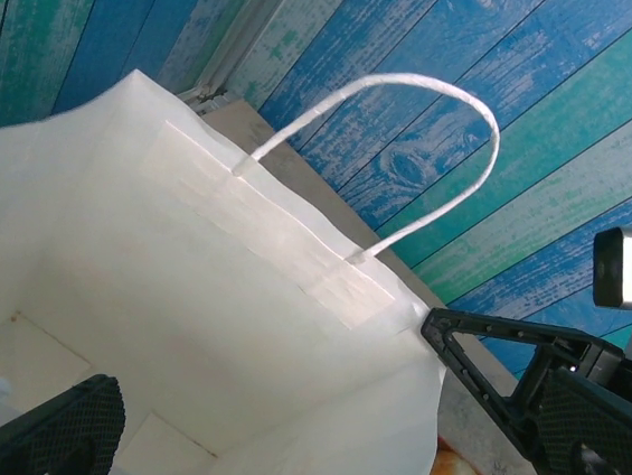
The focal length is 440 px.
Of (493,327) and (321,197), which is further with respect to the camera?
(321,197)

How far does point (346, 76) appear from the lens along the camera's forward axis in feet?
2.164

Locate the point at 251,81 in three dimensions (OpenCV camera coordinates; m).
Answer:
(-0.106, -0.254, 0.718)

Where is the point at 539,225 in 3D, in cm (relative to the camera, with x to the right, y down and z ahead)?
(34.4, -1.8, 65.8)

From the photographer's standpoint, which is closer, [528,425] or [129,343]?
[528,425]

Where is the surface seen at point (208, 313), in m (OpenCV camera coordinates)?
(-0.068, 0.048, 0.280)

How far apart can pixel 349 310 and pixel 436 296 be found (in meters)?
0.580

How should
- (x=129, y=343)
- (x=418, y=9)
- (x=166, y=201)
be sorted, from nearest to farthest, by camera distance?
(x=166, y=201)
(x=129, y=343)
(x=418, y=9)

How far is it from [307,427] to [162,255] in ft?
0.459

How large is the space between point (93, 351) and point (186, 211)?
17.9cm

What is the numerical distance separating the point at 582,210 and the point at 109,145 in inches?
25.20

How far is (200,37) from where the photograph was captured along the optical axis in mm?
595

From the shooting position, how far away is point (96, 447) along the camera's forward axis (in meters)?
0.087

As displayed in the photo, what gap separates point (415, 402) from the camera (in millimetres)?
218

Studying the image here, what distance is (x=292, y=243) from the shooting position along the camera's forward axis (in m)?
0.224

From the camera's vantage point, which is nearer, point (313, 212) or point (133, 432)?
point (313, 212)

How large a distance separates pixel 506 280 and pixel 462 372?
21.95 inches

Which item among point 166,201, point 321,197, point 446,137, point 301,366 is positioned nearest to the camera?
point 166,201

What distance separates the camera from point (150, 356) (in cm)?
32.5

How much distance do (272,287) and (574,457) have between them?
185 millimetres

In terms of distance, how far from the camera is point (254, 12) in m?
0.637

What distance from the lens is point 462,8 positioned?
22.15 inches

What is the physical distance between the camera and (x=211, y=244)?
244 millimetres
